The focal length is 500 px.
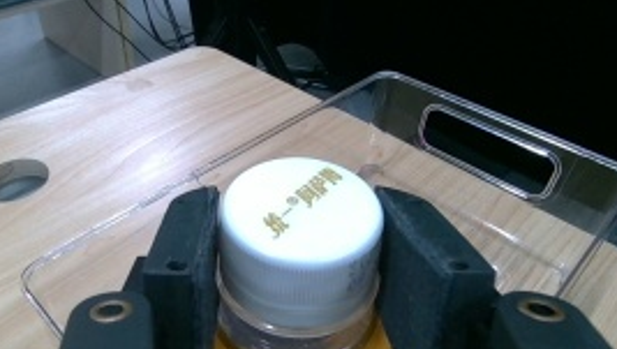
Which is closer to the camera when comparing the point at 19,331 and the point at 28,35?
the point at 19,331

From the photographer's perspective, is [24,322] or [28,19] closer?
[24,322]

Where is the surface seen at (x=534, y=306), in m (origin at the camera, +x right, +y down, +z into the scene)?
(0.031, 0.018, 0.072)

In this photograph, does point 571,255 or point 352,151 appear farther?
point 352,151

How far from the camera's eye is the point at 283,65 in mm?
1471

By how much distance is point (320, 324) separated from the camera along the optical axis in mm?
82

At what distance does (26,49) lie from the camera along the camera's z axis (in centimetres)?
179.4

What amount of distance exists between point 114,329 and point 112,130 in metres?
0.37

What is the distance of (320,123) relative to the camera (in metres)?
0.32

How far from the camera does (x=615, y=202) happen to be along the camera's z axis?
0.883 ft

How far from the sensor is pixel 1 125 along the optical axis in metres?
0.39

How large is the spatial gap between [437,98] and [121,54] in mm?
1462

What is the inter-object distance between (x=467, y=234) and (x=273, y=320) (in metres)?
0.28

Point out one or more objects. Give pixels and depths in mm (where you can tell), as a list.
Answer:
- tray (497, 149)
- bottle (299, 306): 80 mm
- table (10, 181): 341 mm

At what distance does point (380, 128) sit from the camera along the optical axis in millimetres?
367

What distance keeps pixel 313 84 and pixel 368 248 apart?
159.4 centimetres

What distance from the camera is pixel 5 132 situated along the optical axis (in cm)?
38.7

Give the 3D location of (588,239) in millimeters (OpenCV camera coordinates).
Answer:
(158, 38, 306)
